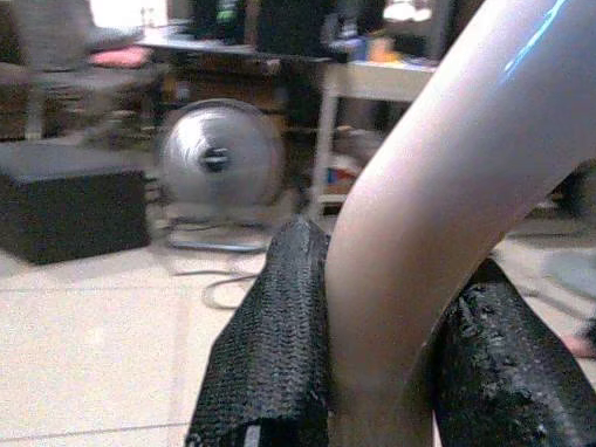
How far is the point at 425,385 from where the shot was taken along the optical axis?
7.3 centimetres

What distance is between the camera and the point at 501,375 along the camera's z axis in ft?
0.184

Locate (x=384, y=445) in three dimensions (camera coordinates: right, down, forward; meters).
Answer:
(0.014, 0.035, 0.076)

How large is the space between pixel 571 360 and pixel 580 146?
29mm

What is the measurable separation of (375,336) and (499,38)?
4.5 centimetres

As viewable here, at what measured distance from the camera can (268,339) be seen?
6.3 cm

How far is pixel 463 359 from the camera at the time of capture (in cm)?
6.2

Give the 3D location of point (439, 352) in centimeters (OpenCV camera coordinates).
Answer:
(2.1, 1.9, 7.1)

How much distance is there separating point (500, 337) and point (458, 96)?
0.032 metres

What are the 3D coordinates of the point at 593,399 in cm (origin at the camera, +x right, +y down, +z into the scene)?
(3.7, 2.2, 5.8)

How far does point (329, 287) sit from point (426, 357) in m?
0.018

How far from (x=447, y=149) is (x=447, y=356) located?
0.030 m

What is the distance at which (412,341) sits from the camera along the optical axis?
0.225 ft

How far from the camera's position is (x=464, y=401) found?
0.200 feet

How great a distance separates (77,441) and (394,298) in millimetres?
1076

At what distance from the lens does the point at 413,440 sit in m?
0.077

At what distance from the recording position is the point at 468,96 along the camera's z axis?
61mm

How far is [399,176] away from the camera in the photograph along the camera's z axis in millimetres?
66
